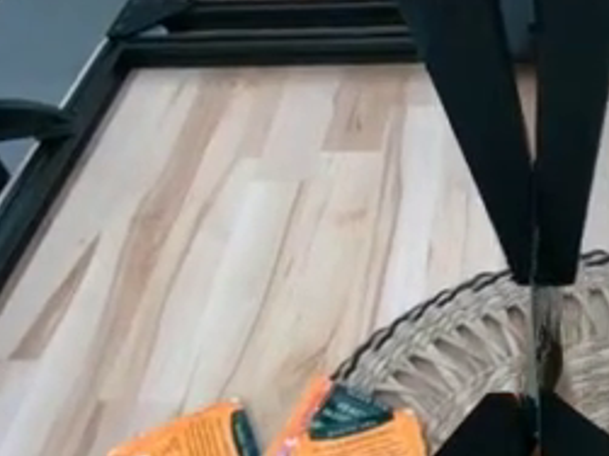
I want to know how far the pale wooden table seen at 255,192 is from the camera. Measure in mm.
about 561 millimeters

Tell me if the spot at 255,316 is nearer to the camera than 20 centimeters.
no

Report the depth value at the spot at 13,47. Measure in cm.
about 252.6 centimeters

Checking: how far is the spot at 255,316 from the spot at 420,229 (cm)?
about 11.8 centimeters

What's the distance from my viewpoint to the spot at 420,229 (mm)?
about 504 millimeters

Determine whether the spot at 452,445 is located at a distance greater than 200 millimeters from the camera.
no

